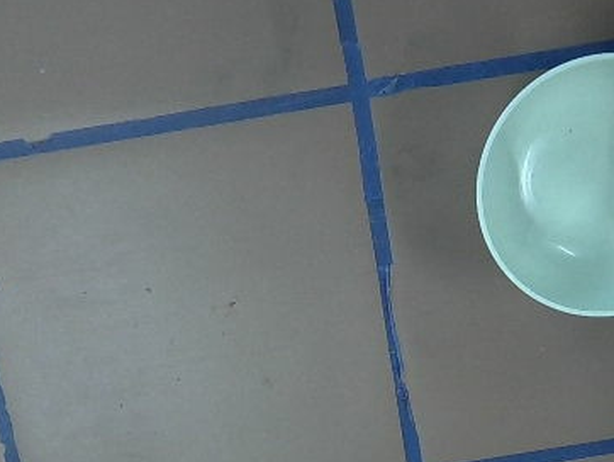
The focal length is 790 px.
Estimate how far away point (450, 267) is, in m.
0.471
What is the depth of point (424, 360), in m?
0.482
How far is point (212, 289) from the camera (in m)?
0.469
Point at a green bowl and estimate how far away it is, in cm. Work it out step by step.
Pixel: (606, 175)
Endpoints: (607, 55), (607, 315)
Span in the image = 315 - 55 = 260 px
Real span ≈ 13.6 cm
Distance from the camera = focal length × real span / span in the image = 790 × 13.6 / 260 = 41.3 cm
